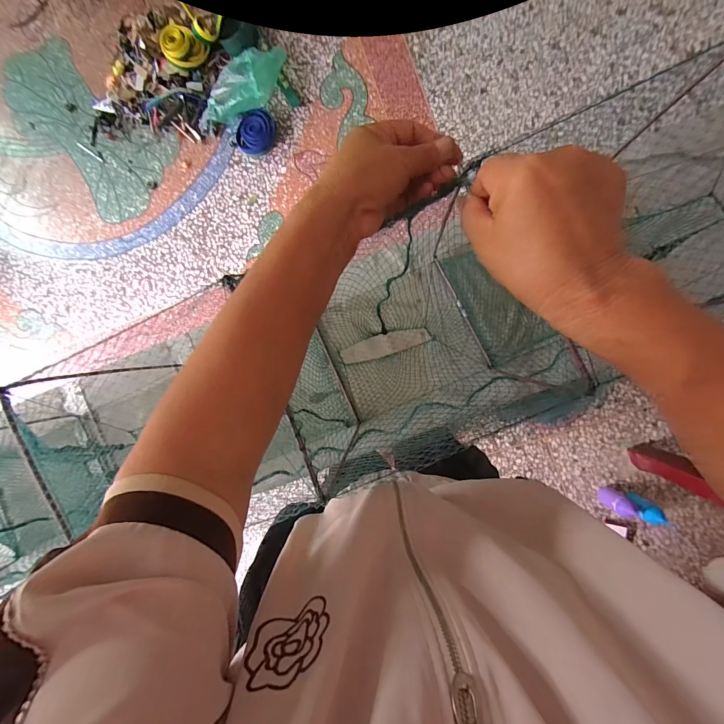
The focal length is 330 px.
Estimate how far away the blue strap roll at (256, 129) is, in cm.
123.4
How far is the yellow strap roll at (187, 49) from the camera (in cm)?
120.2
